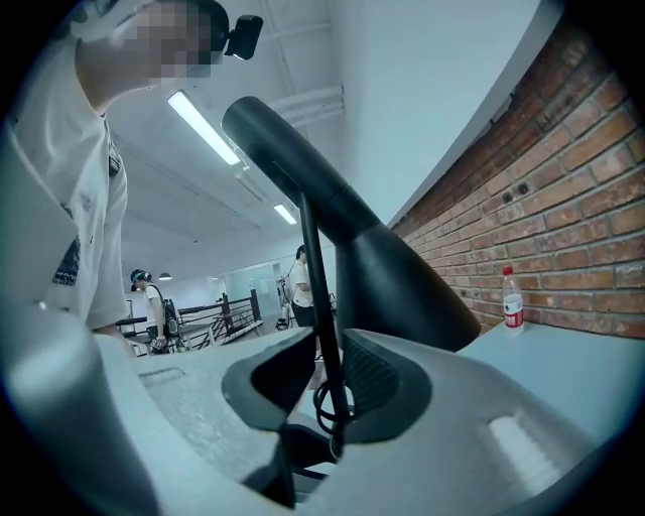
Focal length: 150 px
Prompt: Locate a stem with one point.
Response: (313, 272)

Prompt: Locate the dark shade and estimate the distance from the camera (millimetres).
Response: (393, 272), 109 millimetres

